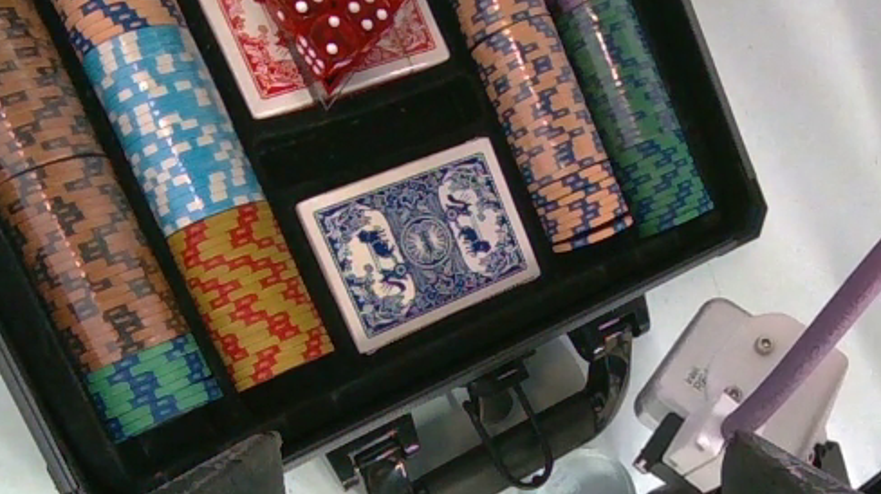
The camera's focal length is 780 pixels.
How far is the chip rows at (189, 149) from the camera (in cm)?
26.5
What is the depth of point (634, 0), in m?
0.361
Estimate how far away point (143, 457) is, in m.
0.271
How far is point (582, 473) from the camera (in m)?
0.379
